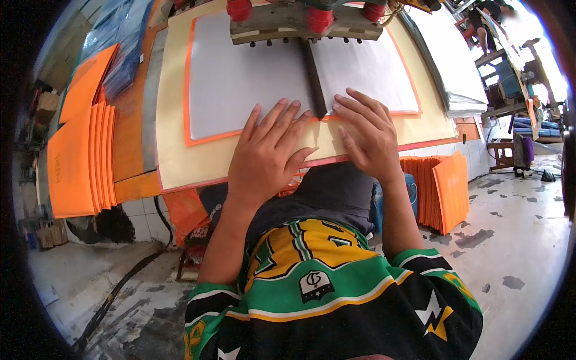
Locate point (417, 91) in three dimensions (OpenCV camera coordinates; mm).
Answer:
(285, -196, 325)

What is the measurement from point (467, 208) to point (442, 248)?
1.210 ft

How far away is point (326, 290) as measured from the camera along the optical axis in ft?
0.726

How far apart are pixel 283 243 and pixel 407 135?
34.5cm

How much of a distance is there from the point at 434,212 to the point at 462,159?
31.5 centimetres

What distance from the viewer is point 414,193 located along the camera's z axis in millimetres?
682

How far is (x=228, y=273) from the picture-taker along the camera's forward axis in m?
0.303

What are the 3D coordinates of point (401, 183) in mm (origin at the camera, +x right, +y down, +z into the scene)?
(203, 15, 309)

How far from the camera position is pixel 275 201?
54.0cm

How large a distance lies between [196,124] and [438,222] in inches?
39.61

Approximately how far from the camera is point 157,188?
0.956 ft

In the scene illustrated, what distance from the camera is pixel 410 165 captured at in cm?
90.0

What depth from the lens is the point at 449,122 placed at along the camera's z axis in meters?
0.343

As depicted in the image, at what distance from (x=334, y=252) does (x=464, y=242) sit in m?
0.705

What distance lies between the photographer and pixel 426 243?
651 millimetres

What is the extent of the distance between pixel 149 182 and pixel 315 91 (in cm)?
36.7

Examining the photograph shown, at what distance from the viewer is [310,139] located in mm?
308

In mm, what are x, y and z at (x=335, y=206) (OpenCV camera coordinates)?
(110, 85, 491)
